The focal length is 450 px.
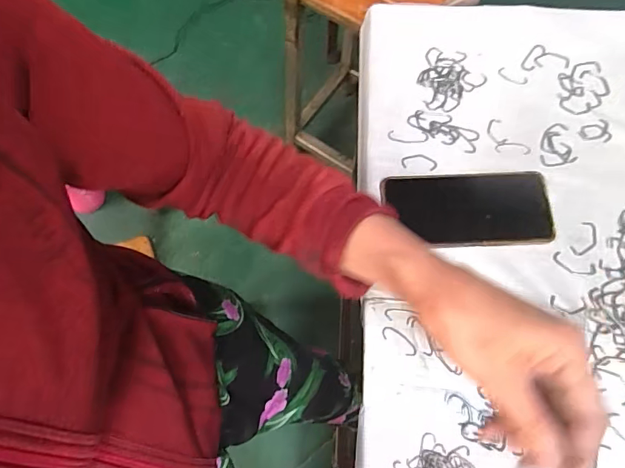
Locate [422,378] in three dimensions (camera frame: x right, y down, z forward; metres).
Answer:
(0.102, 0.136, 0.418)

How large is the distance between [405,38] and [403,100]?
0.269 ft

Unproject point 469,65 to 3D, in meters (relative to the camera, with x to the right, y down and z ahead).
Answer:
(0.179, -0.192, 0.536)

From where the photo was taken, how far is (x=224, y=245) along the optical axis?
126.9 cm

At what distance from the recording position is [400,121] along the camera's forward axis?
50.6 cm

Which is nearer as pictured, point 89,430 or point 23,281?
point 23,281

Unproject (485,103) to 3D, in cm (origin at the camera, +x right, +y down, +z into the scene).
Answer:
(19.3, -14.4, 52.0)

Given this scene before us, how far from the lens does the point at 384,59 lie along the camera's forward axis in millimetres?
524

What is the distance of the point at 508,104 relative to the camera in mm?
522

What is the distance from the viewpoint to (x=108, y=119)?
0.235m

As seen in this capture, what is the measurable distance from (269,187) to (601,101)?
16.71 inches

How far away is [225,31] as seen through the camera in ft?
5.251

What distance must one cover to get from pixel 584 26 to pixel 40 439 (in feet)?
2.160

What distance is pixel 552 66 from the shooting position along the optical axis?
0.541 metres

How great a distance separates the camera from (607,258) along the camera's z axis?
45.9cm

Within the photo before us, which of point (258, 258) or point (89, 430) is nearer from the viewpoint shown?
point (89, 430)

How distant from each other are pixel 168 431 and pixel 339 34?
56.63 inches

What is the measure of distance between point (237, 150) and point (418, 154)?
0.244 metres

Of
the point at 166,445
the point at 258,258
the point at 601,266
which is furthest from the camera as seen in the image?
the point at 258,258

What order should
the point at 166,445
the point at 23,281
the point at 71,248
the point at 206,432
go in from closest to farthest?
the point at 23,281, the point at 71,248, the point at 166,445, the point at 206,432

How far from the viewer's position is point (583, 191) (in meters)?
0.484

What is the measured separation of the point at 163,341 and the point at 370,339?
0.623 ft

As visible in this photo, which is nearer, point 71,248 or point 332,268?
point 71,248
